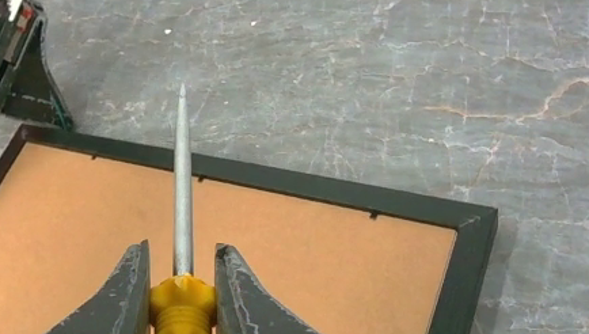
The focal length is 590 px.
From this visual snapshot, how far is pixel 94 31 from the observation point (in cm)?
65.0

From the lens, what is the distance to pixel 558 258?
0.384m

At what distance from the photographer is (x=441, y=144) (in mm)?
449

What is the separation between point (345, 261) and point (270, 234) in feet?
0.190

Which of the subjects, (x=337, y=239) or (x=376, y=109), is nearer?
(x=337, y=239)

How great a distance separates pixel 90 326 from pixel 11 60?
18.11 inches

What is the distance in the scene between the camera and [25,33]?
0.473 meters

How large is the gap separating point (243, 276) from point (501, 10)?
448mm

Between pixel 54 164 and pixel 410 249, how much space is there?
331 mm

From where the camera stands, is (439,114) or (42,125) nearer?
(439,114)

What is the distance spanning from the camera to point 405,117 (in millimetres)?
470

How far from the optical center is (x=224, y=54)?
56.6cm

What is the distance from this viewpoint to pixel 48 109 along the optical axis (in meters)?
0.523

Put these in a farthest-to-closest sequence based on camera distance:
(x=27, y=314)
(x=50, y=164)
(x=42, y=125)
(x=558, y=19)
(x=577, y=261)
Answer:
(x=42, y=125) > (x=50, y=164) > (x=558, y=19) > (x=27, y=314) > (x=577, y=261)

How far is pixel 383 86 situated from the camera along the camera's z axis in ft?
1.618

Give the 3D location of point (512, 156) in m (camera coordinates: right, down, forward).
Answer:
(0.145, -0.006, 0.430)

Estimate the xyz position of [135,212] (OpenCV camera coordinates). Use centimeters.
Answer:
(-13.1, 3.7, 46.8)

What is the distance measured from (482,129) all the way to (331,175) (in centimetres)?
11.0

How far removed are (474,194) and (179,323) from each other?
336 mm

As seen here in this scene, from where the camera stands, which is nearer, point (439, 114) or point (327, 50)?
point (439, 114)

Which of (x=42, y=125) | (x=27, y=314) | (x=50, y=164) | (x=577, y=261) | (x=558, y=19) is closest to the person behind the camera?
(x=577, y=261)

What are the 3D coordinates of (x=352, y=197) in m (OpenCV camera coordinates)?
(0.038, 0.022, 0.425)

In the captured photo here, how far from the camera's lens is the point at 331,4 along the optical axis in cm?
56.2
